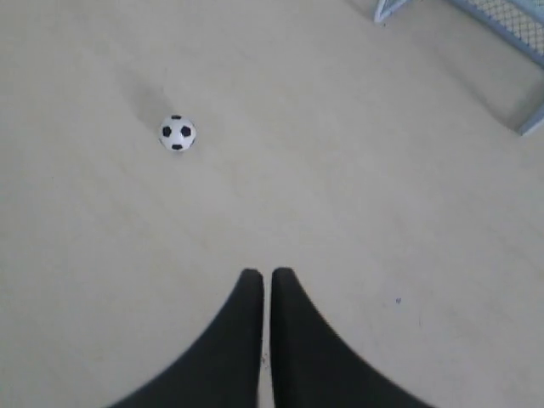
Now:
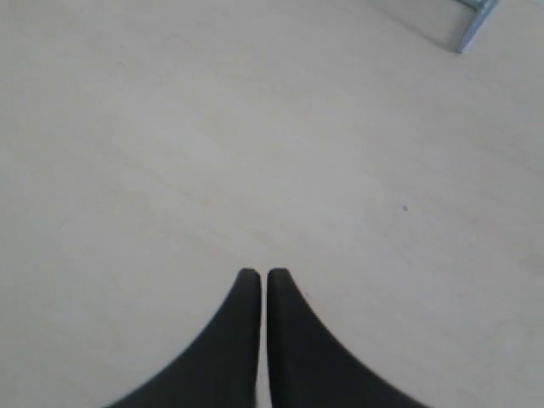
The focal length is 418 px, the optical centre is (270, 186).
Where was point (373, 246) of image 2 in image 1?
[348, 335]
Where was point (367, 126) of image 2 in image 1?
[386, 199]
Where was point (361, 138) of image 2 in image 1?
[375, 213]
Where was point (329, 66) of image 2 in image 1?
[367, 121]
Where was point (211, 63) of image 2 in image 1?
[246, 96]
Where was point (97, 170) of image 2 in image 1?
[113, 191]
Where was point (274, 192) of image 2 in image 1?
[267, 251]
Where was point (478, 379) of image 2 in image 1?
out of view
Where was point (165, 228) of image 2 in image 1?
[157, 264]
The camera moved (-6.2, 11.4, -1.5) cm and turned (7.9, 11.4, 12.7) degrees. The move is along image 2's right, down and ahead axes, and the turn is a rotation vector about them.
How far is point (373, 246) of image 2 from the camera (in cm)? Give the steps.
Match in image 1: (348, 335)
Lens distortion: small
Corrected for the turn = (348, 335) rotated by (-7.9, -11.4, -12.7) degrees = (305, 386)
Parallax in y = 386 - 246 = 140 px
Pixels from centre = 386 - 186 = 200 px
Depth = (focal length · move down - pixels from centre · move ahead) / parallax = (418 · 11.4 - 200 · (-1.5)) / 140 = (4765.2 - (-300)) / 140 = 5065.2 / 140 = 36.2 cm
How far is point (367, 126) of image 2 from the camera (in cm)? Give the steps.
Match in image 1: (386, 199)
Lens distortion: small
Corrected for the turn = (386, 199) rotated by (-7.9, -11.4, -12.7) degrees = (308, 239)
Parallax in y = 239 - 126 = 113 px
Pixels from centre = 239 - 186 = 53 px
Depth = (focal length · move down - pixels from centre · move ahead) / parallax = (418 · 11.4 - 53 · (-1.5)) / 113 = (4765.2 - (-79.5)) / 113 = 4844.7 / 113 = 42.9 cm
